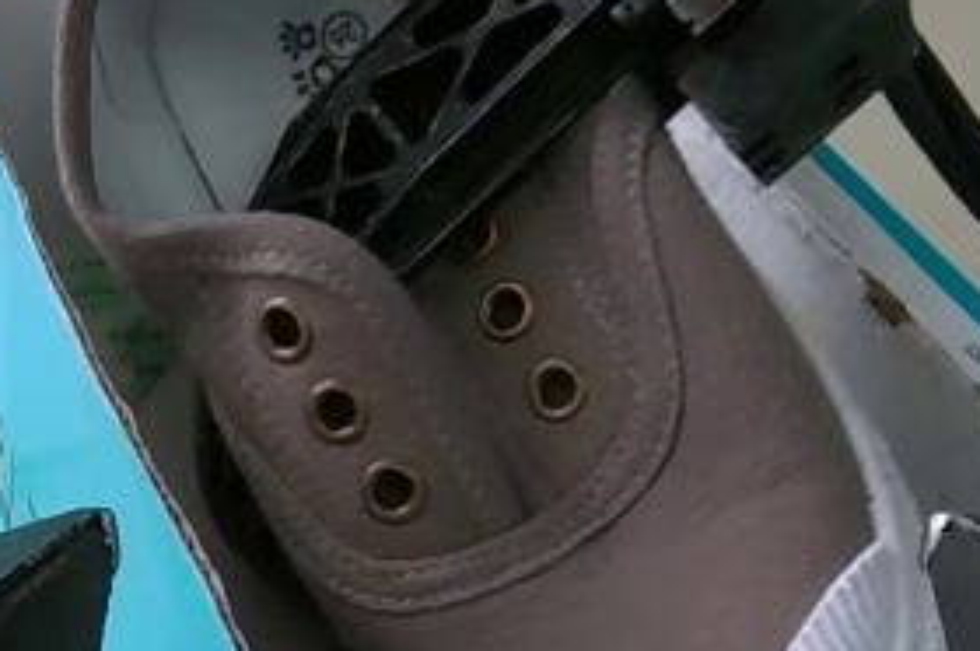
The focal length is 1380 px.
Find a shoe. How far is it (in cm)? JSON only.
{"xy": [554, 470], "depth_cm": 17.2}
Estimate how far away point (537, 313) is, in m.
0.170
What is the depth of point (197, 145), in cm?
19.9
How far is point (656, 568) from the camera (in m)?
0.165
